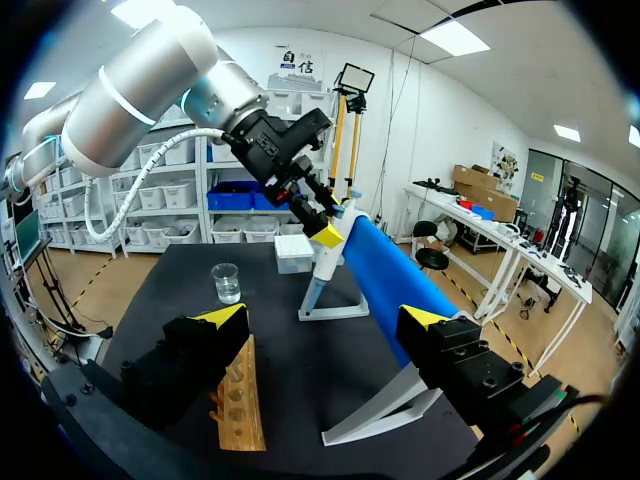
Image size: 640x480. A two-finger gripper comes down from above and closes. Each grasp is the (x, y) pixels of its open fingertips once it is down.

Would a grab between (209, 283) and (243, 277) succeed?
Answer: Yes

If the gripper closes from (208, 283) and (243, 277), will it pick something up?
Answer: Yes

